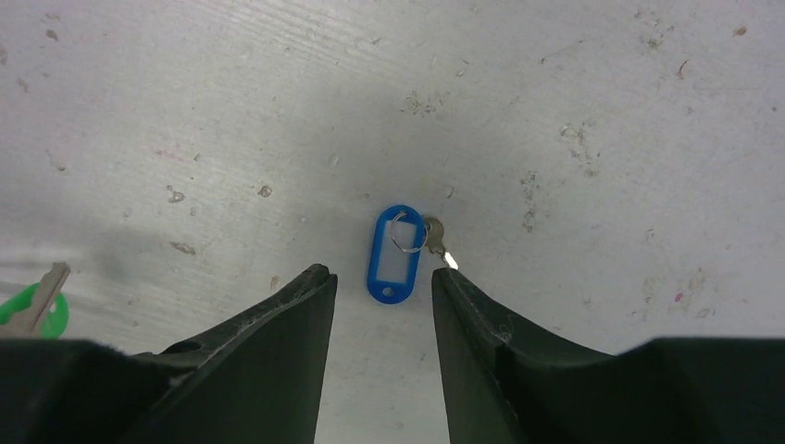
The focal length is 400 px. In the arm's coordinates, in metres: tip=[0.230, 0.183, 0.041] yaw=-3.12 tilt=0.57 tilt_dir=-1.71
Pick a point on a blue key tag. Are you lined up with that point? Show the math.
Blue key tag: at (399, 235)
Going straight down, the gripper lands at: (374, 236)
Offset right in the image ≈ 0.012 m
Offset up in the image ≈ 0.000 m
Image right, in the arm's axes = (cos(yaw), sin(yaw)) = (cos(-3.12), sin(-3.12)) = (-1.000, -0.022)
Image up, in the arm's axes = (-sin(yaw), cos(yaw)) = (0.022, -1.000)
Move = offset right × image right + offset up × image up = 0.012 × (-1.000, -0.022) + 0.000 × (0.022, -1.000) = (-0.012, 0.000) m
Goal = tip + move = (0.230, 0.183) + (-0.012, 0.000) = (0.218, 0.183) m
Length of the move = √((-0.012)² + 0.000²) = 0.012 m
Lined up (within 0.02 m)? 0.012 < 0.02, so yes
